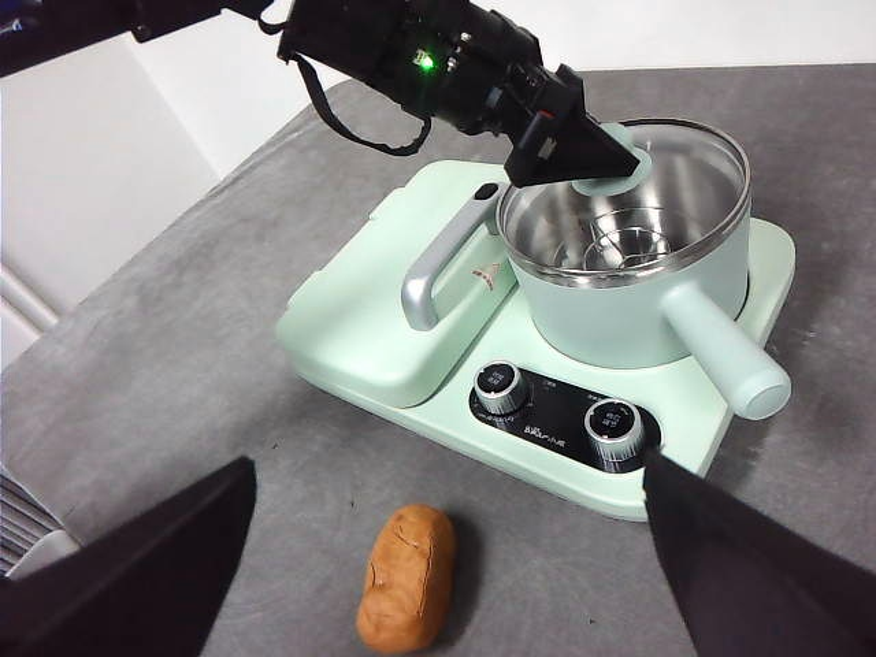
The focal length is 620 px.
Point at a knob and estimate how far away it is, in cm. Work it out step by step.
Location: (500, 383)
Endpoints: (488, 363), (513, 412)
Size in pixels = √((513 − 488)² + (412 − 363)²) = 55 px
True size ≈ 3.8 cm
Depth = focal length × true size / size in pixels = 620 × 3.8 / 55 = 42.8 cm
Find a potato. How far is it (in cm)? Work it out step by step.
Location: (408, 574)
Endpoints: (365, 571), (451, 588)
Size in pixels = √((451 − 365)² + (588 − 571)²) = 88 px
True size ≈ 5.7 cm
Depth = focal length × true size / size in pixels = 620 × 5.7 / 88 = 40.2 cm
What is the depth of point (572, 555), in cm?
39.7
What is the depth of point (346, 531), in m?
0.465
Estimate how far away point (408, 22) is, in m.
0.315
